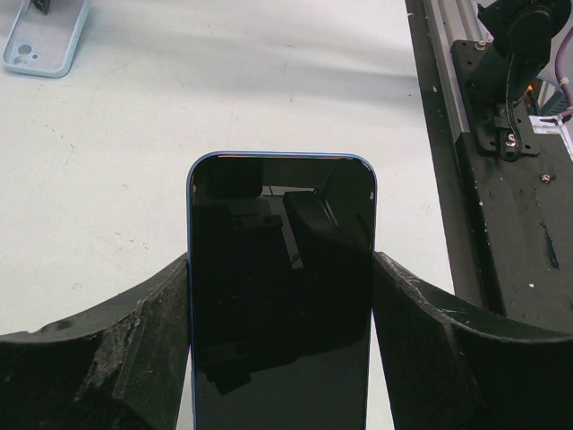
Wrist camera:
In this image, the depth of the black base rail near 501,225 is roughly 34.8 centimeters.
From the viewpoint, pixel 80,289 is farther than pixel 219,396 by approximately 16.5 centimeters.
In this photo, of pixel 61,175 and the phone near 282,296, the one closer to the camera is the phone near 282,296.
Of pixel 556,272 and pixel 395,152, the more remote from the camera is pixel 395,152.
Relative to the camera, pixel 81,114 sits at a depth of 40.2 centimeters.
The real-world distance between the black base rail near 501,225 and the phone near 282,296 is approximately 30.4 centimeters.
